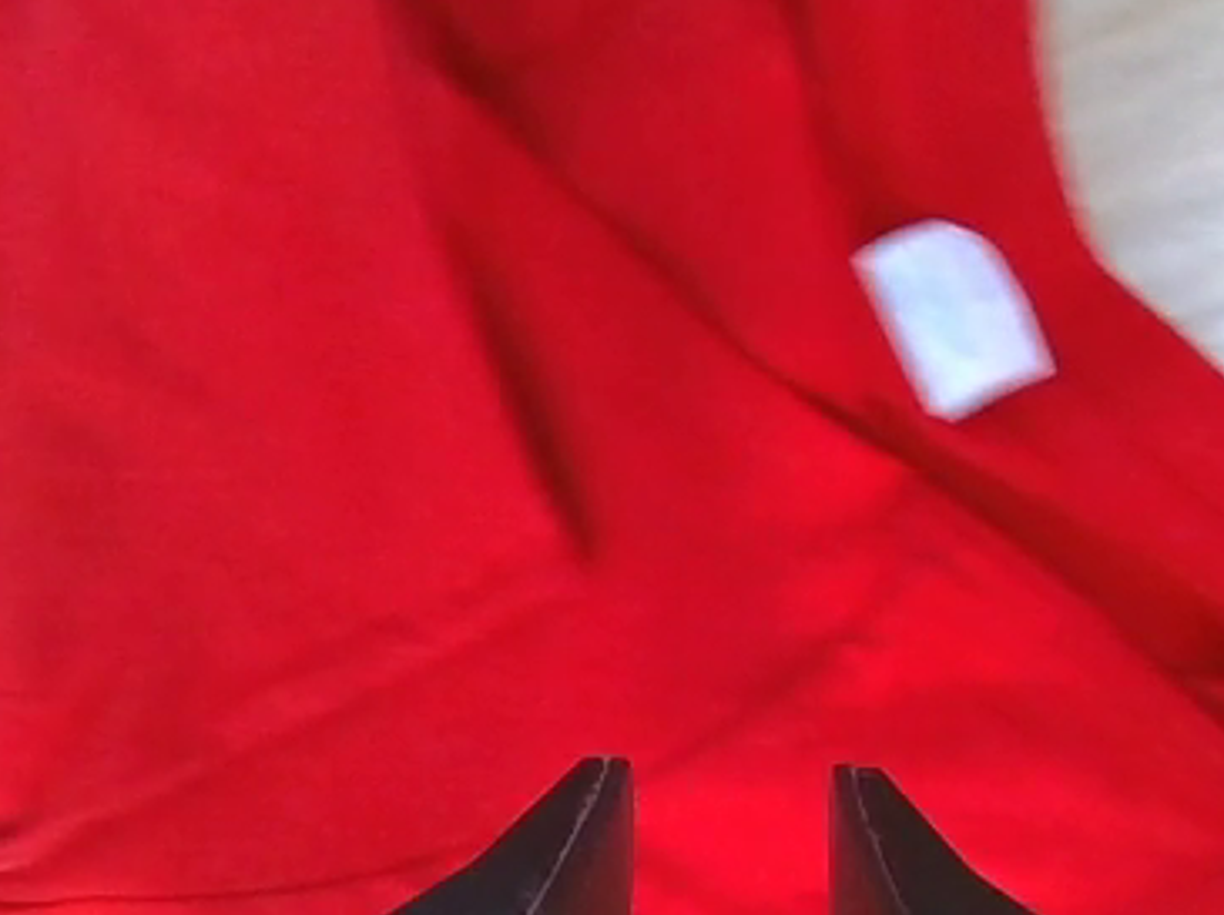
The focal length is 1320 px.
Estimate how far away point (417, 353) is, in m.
0.202
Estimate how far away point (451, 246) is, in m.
0.198
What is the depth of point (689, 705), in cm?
21.8
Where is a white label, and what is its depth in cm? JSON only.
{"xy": [960, 323], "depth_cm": 18.5}
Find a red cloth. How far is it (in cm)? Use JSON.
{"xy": [290, 383], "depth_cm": 20.6}
